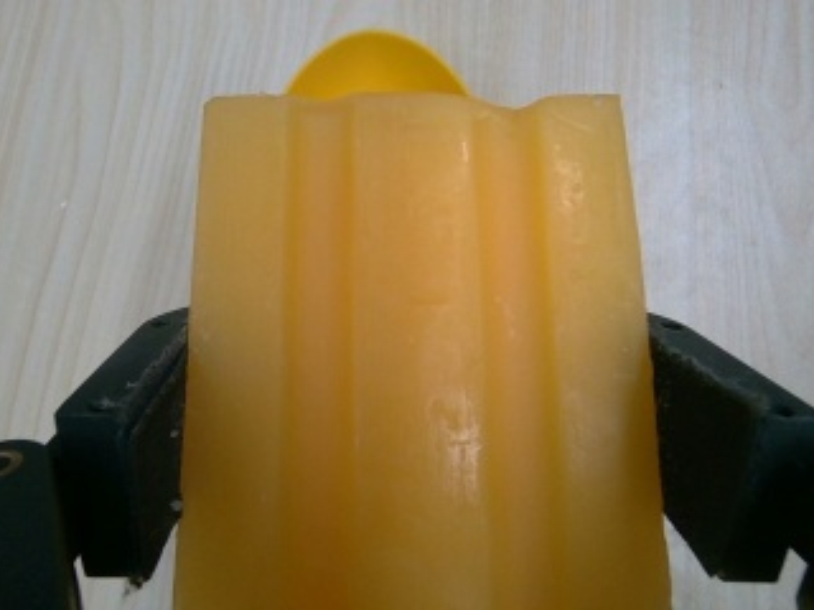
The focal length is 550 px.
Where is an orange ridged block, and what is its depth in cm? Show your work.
Position in the image: (418, 367)
Endpoints: (189, 322), (644, 322)
Size in the image = 644 - 189 = 455 px
Physical size ≈ 6.6 cm
Distance from the camera = focal length × physical size / size in the image = 550 × 6.6 / 455 = 8.0 cm
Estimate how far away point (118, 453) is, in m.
0.065
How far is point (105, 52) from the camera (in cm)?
26.6
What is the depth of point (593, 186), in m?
0.082
